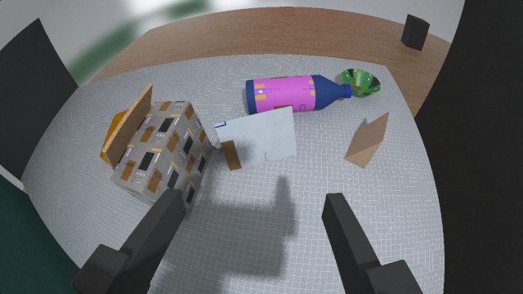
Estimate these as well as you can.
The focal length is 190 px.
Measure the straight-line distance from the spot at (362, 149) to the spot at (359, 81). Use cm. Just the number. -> 23
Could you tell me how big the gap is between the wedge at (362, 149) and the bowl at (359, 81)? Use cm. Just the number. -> 9
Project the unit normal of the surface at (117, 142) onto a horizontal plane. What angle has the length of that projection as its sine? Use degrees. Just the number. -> 53
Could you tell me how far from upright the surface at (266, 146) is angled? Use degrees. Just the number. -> 22
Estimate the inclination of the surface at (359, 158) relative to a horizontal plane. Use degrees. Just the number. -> 90
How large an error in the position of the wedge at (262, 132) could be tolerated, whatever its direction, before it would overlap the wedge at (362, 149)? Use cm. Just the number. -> 8
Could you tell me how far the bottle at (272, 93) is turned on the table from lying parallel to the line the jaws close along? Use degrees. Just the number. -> 4
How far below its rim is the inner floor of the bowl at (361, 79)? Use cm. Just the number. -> 3
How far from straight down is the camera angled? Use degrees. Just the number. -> 36
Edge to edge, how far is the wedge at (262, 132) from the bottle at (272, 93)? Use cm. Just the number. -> 5
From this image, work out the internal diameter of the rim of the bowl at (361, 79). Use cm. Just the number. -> 9
